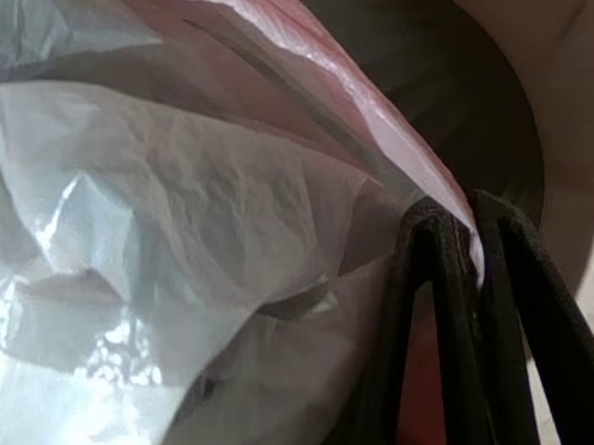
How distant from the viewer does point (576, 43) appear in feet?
0.998

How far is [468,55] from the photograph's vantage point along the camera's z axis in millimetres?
305

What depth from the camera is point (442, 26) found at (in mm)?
307

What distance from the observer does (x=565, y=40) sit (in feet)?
1.002

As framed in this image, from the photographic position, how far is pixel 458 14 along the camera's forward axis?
0.317m

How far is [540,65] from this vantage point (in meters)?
0.314

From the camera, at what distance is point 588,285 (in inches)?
12.99
